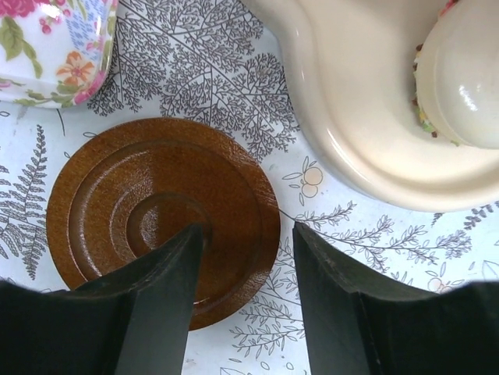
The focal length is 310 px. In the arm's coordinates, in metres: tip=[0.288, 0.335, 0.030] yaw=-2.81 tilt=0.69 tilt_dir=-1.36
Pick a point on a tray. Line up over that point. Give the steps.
Tray: at (56, 42)
Where the gripper would land: (246, 227)
Offset right in the image ≈ -0.083 m
Offset up in the image ≈ 0.085 m
Image right, in the arm's axes = (cos(yaw), sin(yaw)) = (cos(-2.81), sin(-2.81)) = (-0.946, -0.326)
Image up, in the arm's axes = (-sin(yaw), cos(yaw)) = (0.326, -0.946)
Move = offset right · image right + offset up · image up = -0.083 · (-0.946, -0.326) + 0.085 · (0.326, -0.946) = (0.106, -0.053) m
Target = tip + move = (0.288, 0.335) + (0.106, -0.053) = (0.394, 0.282) m
Distance to move = √(0.106² + (-0.053)²) = 0.119 m
Lined up before moving (within 0.02 m)? 0.119 ≥ 0.02, so no
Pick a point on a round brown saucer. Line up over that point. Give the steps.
Round brown saucer: at (150, 177)
Where the gripper would land: (246, 227)
Offset right in the image ≈ -0.046 m
Offset up in the image ≈ 0.025 m
Image right, in the arm's axes = (cos(yaw), sin(yaw)) = (cos(-2.81), sin(-2.81)) = (-0.946, -0.326)
Image up, in the arm's axes = (-sin(yaw), cos(yaw)) = (0.326, -0.946)
Move = offset right · image right + offset up · image up = -0.046 · (-0.946, -0.326) + 0.025 · (0.326, -0.946) = (0.052, -0.009) m
Target = tip + move = (0.288, 0.335) + (0.052, -0.009) = (0.340, 0.326) m
Distance to move = √(0.052² + (-0.009)²) = 0.053 m
Lined up before moving (within 0.02 m)? 0.053 ≥ 0.02, so no
